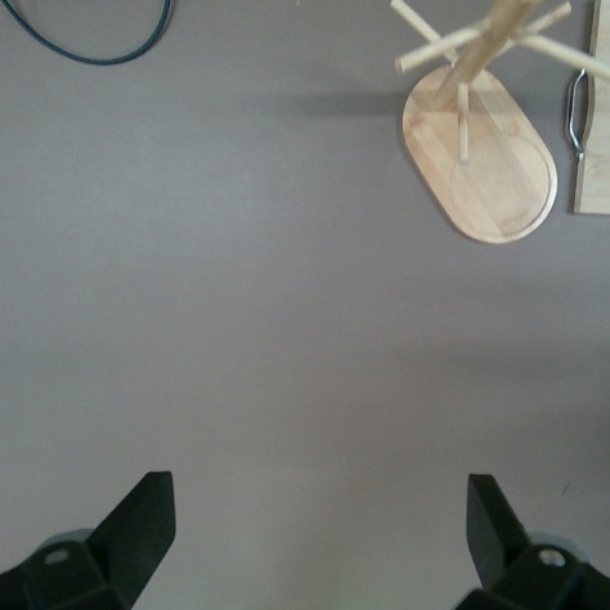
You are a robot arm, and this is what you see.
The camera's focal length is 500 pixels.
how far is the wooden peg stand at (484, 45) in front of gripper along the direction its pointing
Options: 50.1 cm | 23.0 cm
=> 23.0 cm
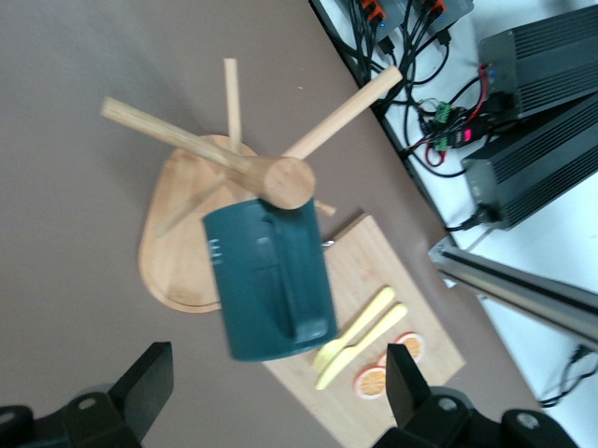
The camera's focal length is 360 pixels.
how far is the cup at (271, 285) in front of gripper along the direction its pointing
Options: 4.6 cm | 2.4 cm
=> 4.6 cm
